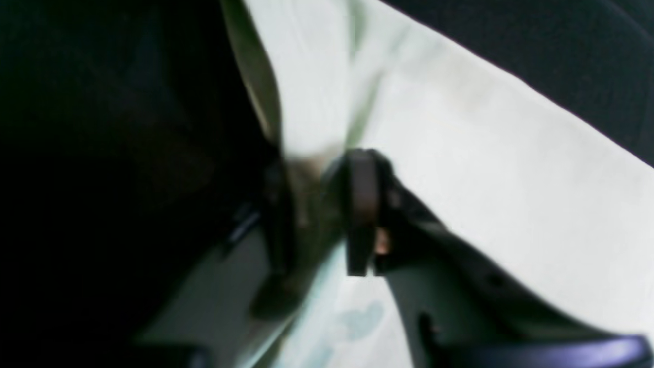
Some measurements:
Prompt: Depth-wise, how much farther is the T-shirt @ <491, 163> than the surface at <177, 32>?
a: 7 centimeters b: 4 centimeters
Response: b

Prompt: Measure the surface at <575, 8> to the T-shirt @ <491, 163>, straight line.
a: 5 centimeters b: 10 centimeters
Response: b

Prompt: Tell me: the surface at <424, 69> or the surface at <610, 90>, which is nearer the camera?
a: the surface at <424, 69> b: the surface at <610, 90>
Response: a

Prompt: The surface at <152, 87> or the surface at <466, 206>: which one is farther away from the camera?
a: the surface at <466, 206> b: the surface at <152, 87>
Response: a

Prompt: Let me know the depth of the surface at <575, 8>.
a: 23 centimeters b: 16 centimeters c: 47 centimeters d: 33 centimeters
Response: b

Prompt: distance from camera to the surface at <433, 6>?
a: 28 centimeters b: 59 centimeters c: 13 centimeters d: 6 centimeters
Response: c

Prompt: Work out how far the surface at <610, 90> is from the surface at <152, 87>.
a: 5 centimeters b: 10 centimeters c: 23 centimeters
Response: c

